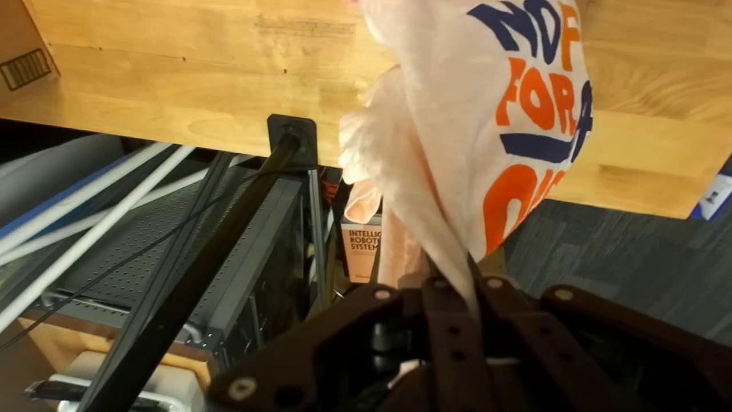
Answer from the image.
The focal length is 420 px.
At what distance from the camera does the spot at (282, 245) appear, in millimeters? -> 1481
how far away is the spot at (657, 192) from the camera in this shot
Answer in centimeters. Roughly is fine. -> 58
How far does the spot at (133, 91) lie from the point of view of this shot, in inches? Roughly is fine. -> 26
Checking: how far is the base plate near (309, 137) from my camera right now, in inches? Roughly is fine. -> 25
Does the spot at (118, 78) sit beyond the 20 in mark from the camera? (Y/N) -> Y
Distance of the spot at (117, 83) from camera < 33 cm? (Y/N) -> N
